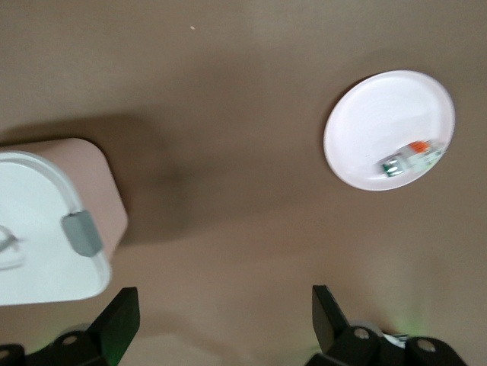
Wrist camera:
> Right or left: which way to slide the gripper toward the pink plate at pixel (380, 114)?
Right.
> how much left or right till im lined up with the box at pixel (46, 229)
Left: 24.8 centimetres.
> The pink plate at pixel (380, 114) relative to the end effector axis, up/down, as seen from the wrist camera?
Up: 13.1 centimetres.
> How far is the box at pixel (46, 229) in front of your fingers, counting only the direction they point?
~22.0 centimetres.
> How far is the pink plate at pixel (380, 114) from me, looking through this camera?
~44.0 centimetres.
